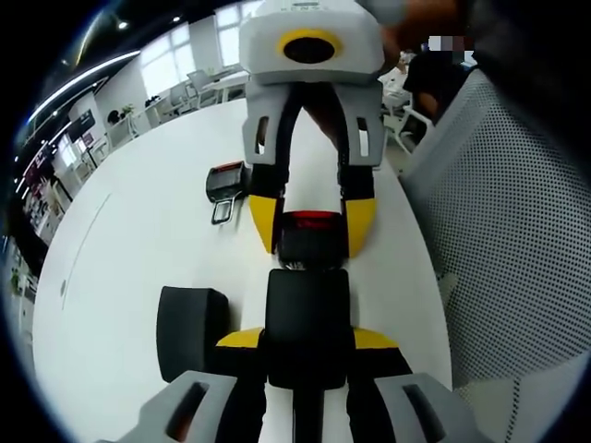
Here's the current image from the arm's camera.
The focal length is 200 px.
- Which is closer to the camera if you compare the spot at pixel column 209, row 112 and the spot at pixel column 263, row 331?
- the spot at pixel column 263, row 331
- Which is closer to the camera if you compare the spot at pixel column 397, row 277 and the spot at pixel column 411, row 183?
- the spot at pixel column 397, row 277
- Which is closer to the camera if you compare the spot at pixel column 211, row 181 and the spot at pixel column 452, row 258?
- the spot at pixel column 452, row 258
